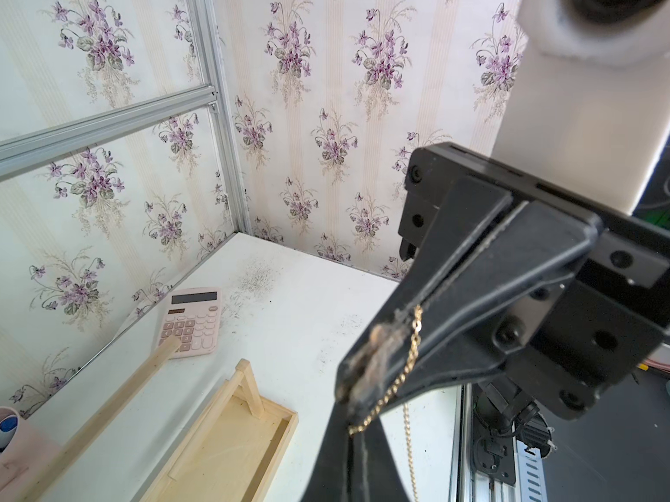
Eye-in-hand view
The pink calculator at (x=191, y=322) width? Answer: roughly 5.0 in
